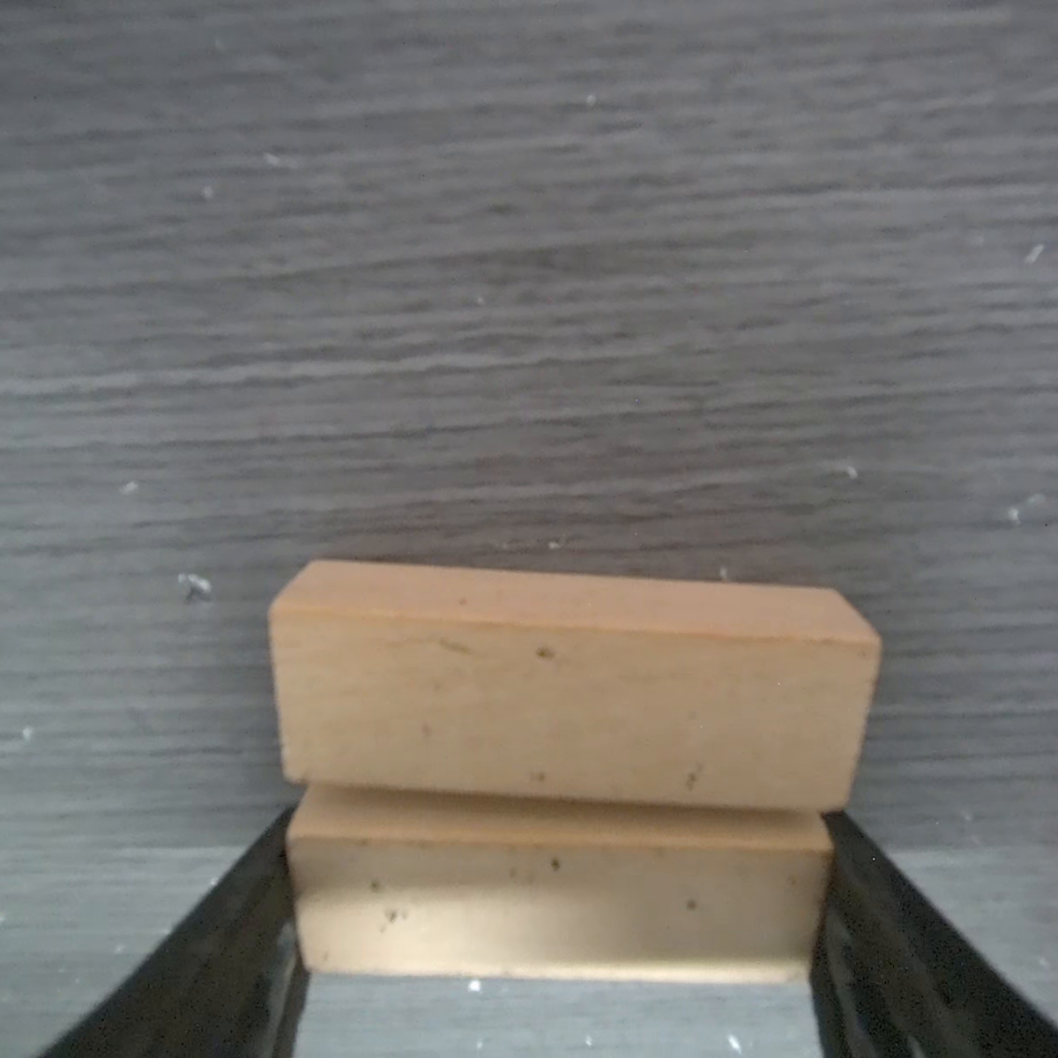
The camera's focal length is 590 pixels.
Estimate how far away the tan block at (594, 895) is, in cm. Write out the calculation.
True span ≈ 7.0 cm
Opposite edges: (293, 878), (821, 909)
Apparent span = √((821 - 293)² + (909 - 878)²) = 529 px
Distance = focal length · true span / apparent span = 590 · 7.0 / 529 = 7.8 cm
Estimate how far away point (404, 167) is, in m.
0.071
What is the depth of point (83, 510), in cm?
8.3
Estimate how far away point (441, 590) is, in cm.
7.7
